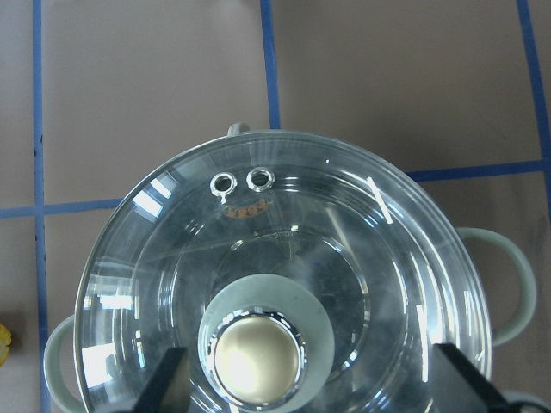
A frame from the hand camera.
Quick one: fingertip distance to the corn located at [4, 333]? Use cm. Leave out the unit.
36.2
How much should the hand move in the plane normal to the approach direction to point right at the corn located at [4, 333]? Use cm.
left: 27.7, down: 8.5
